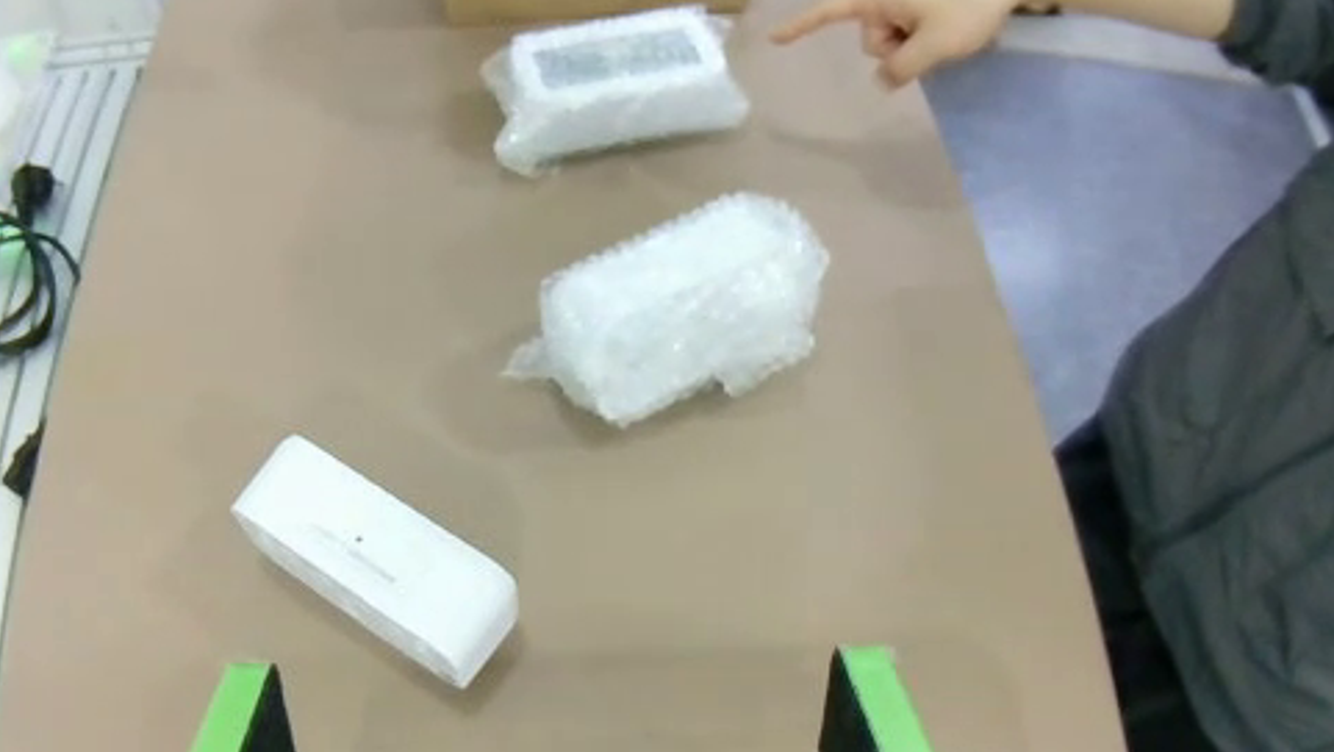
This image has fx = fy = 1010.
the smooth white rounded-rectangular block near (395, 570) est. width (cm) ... 5.5
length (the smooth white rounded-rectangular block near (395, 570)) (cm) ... 13.6
